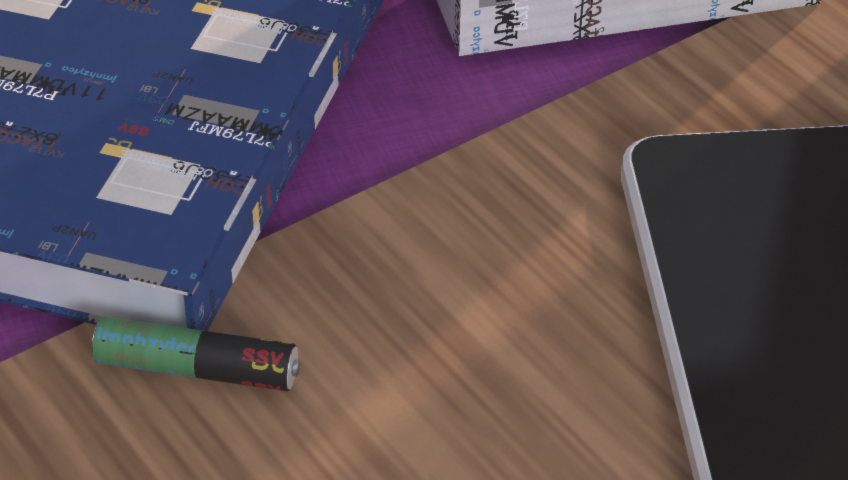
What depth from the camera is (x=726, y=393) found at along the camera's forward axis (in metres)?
0.409

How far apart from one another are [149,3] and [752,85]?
0.514ft

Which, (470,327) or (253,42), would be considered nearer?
(470,327)

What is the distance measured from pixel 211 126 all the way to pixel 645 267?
108 millimetres

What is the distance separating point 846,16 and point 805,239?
0.099 metres

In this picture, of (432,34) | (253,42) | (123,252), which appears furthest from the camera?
(432,34)

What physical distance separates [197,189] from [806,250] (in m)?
0.141

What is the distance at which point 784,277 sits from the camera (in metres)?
0.434

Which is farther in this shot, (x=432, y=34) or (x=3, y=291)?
(x=432, y=34)

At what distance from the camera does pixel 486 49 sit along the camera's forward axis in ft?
1.648

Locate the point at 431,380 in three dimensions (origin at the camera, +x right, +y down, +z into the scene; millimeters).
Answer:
(2, 31, 422)

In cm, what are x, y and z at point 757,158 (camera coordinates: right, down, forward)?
(8.1, -2.0, 46.3)

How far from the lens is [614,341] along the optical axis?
0.431m

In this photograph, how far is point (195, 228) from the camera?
42.9 centimetres

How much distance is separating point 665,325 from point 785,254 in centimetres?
3.6

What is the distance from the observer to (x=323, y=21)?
0.484 meters

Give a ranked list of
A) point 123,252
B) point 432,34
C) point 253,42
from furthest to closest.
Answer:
point 432,34
point 253,42
point 123,252

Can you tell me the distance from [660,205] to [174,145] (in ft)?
0.378

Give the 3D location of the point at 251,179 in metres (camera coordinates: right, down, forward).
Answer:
(-0.040, -0.014, 0.442)

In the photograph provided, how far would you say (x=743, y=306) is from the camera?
1.402ft

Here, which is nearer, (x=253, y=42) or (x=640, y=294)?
(x=640, y=294)

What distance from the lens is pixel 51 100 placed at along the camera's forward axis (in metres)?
0.461

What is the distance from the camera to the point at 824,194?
0.454 metres
